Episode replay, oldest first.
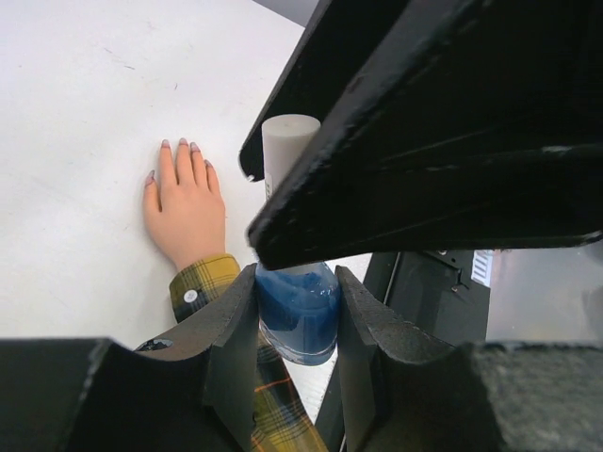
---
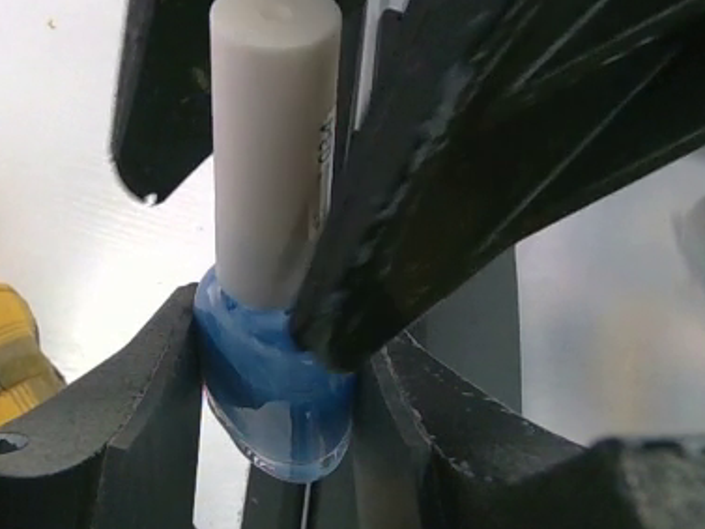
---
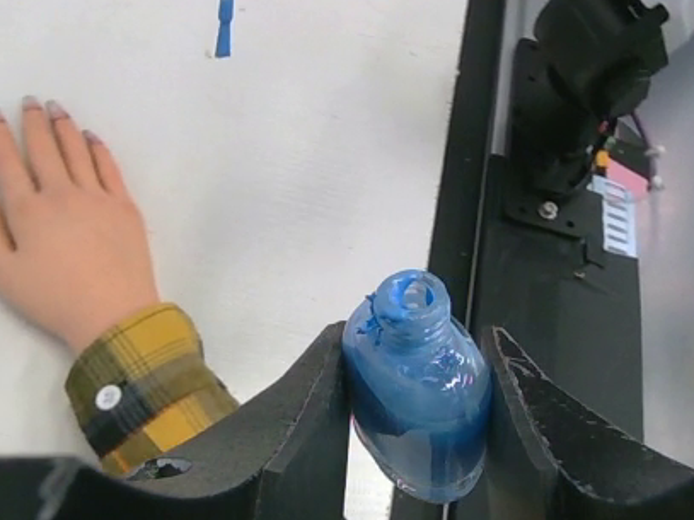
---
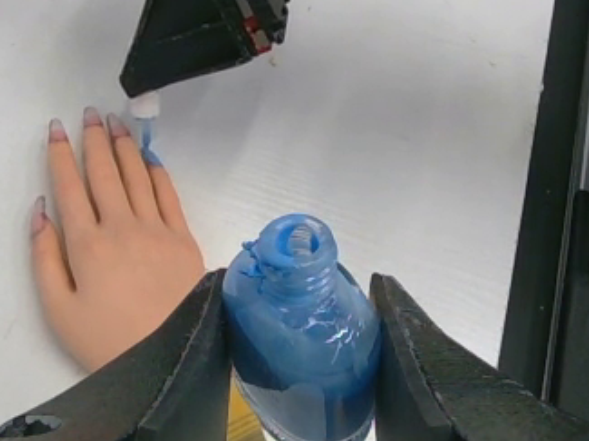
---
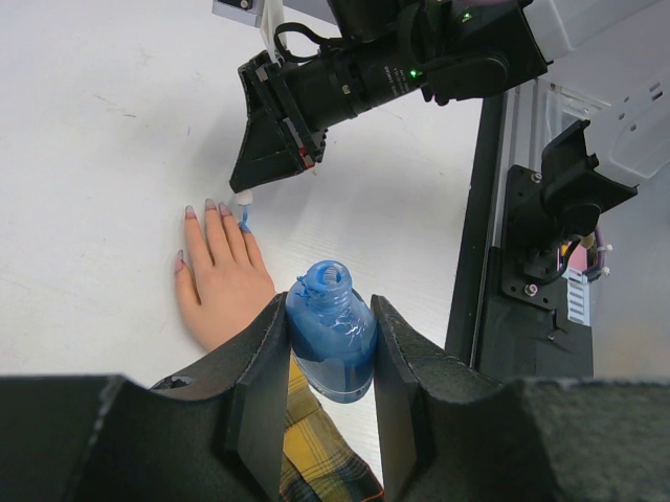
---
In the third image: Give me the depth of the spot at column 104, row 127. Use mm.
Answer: The camera sees the spot at column 104, row 127 at a depth of 470 millimetres.
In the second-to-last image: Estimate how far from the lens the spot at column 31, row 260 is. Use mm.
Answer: The spot at column 31, row 260 is at a depth of 396 millimetres.
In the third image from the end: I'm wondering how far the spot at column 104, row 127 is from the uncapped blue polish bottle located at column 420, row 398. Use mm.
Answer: The vector from the uncapped blue polish bottle located at column 420, row 398 to the spot at column 104, row 127 has a length of 411 millimetres.
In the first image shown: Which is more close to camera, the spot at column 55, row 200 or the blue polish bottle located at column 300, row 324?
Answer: Comparing the spot at column 55, row 200 and the blue polish bottle located at column 300, row 324, the smaller distance from the camera belongs to the blue polish bottle located at column 300, row 324.
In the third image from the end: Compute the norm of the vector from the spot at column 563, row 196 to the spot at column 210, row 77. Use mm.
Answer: The spot at column 563, row 196 and the spot at column 210, row 77 sit about 282 millimetres from each other.
